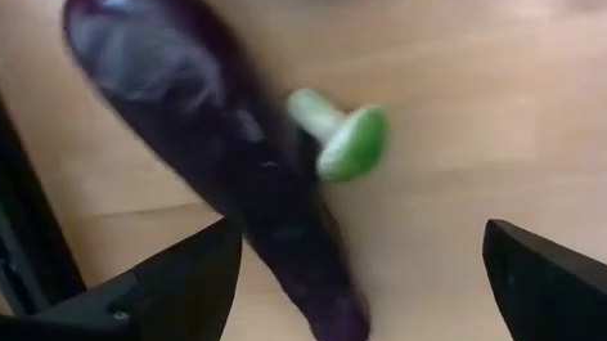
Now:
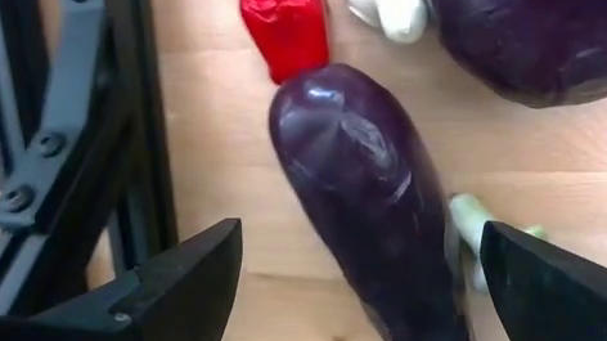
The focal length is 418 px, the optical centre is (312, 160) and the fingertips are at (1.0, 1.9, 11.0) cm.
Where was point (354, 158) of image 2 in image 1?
[151, 62]
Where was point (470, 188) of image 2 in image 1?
[312, 81]
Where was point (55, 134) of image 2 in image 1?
out of view
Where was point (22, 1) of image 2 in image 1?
out of view
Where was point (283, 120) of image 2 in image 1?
[74, 33]
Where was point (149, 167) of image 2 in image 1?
out of view
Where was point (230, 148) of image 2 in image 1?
[65, 84]
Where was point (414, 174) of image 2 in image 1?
[228, 71]
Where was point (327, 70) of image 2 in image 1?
out of view
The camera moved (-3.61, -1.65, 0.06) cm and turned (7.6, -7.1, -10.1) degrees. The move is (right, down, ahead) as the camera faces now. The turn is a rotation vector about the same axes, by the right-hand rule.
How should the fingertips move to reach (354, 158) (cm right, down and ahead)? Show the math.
In image 1: (151, 62)
Lens distortion: small
Corrected for the turn = (151, 62) rotated by (-7.6, 7.1, 10.1) degrees = (225, 101)
Disparity in x = 225 - 354 = -129 px
Pixels from centre = 225 - 312 = -87 px
Depth = (focal length · move right - pixels from centre · move ahead) / disparity = (418 · (-3.61) - (-87) · 0.06) / (-129) = (-1508.98 - (-5.22)) / (-129) = -1503.76 / (-129) = 11.7 cm
Right of the camera = (x - centre x) · depth / focal length = (354 - 312) · 11.7 / 418 = 1.2 cm
Down from the camera = (y - centre y) · depth / focal length = (158 - 160) · 11.7 / 418 = -0.1 cm
From the fingertips = (right, down, depth) - fingertips = (1.2, -0.1, 11.7) - (1.0, 1.9, 11.0) = (0.2, -2.0, 0.7) cm
If I closed now, would that point be between the fingertips? maybe
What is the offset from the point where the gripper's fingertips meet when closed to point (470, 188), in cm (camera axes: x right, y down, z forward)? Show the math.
In image 1: (312, 81)
Lens distortion: small
Corrected for the turn = (312, 81) rotated by (-7.6, 7.1, 10.1) degrees = (372, 142)
Disparity in x = 372 - 470 = -98 px
Pixels from centre = 372 - 312 = 60 px
Depth = (focal length · move right - pixels from centre · move ahead) / disparity = (418 · (-3.61) - 60 · 0.06) / (-98) = (-1508.98 - 3.6) / (-98) = -1512.58 / (-98) = 15.4 cm
Right of the camera = (x - centre x) · depth / focal length = (470 - 312) · 15.4 / 418 = 5.8 cm
Down from the camera = (y - centre y) · depth / focal length = (188 - 160) · 15.4 / 418 = 1.0 cm
From the fingertips = (right, down, depth) - fingertips = (5.8, 1.0, 15.4) - (1.0, 1.9, 11.0) = (4.8, -0.9, 4.4) cm
If I closed now, would that point be between the fingertips? no
